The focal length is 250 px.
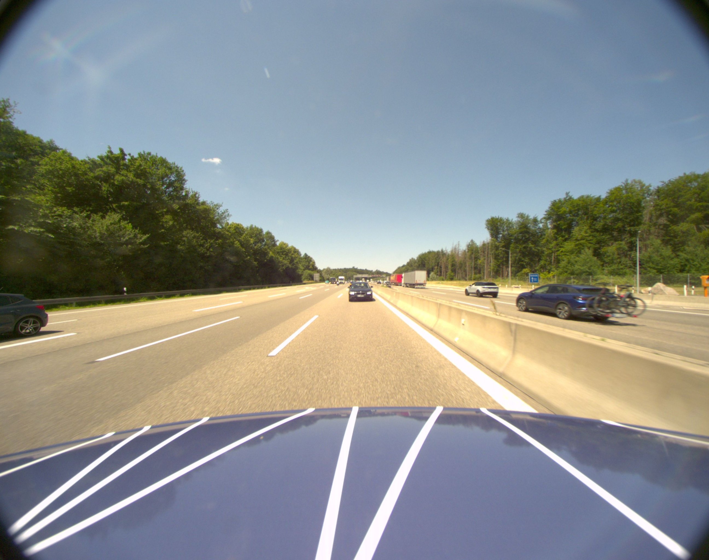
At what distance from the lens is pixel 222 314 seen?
1344 cm

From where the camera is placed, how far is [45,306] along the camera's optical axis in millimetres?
8436

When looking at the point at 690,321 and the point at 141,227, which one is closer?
the point at 690,321

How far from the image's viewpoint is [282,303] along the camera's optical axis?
1904 cm

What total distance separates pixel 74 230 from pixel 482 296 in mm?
41136

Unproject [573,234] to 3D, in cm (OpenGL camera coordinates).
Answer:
(5520, 1219, -6307)

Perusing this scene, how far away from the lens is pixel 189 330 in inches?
357

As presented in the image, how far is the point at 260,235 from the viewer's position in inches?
2542

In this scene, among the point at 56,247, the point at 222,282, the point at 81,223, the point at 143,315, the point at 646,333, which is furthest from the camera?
the point at 222,282

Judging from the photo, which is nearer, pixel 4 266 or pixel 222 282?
pixel 4 266

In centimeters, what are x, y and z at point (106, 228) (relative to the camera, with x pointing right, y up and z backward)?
(-2303, 503, -2296)

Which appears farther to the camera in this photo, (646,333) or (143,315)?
(143,315)

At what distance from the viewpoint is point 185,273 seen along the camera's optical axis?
37495 millimetres

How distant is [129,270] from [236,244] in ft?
81.0

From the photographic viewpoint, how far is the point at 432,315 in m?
7.69

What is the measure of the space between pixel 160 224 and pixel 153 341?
33.8 meters

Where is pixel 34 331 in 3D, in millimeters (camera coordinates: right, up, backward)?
(-10360, -1561, -8028)

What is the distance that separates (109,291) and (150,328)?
23735 millimetres

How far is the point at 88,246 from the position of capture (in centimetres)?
2252

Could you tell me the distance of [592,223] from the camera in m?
61.3

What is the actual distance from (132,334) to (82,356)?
9.00ft

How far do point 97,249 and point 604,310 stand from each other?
35606 mm

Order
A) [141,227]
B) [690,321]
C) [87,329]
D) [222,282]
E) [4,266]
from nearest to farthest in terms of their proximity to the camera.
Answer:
[690,321] → [87,329] → [4,266] → [141,227] → [222,282]
